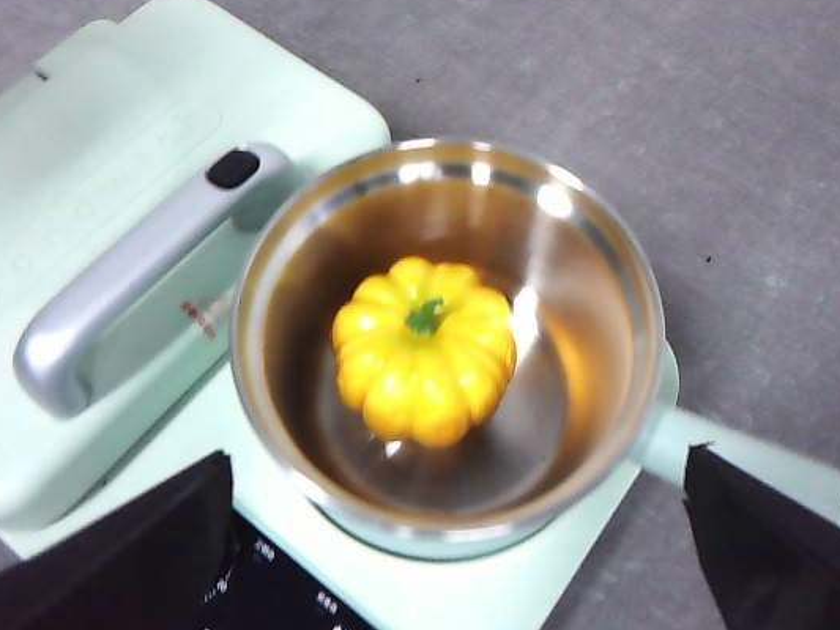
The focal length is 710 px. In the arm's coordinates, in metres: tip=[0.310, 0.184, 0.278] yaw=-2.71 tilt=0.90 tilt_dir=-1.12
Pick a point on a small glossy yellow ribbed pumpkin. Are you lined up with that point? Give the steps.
Small glossy yellow ribbed pumpkin: at (424, 348)
Where the gripper would land if lowered vertically: (460, 616)
Error right in the picture ≈ -0.015 m
Error up in the picture ≈ 0.093 m
Picture right, in the arm's axes = (cos(yaw), sin(yaw)) = (cos(-2.71), sin(-2.71)) = (-0.908, -0.418)
Picture up, in the arm's axes = (-sin(yaw), cos(yaw)) = (0.418, -0.908)
Move = error right × picture right + error up × picture up = -0.015 × (-0.908, -0.418) + 0.093 × (0.418, -0.908) = (0.052, -0.078) m
New position = tip + move = (0.310, 0.184) + (0.052, -0.078) = (0.362, 0.106) m
Distance to move = √(0.052² + (-0.078)²) = 0.094 m
Lined up (within 0.02 m)? 0.094 ≥ 0.02, so no
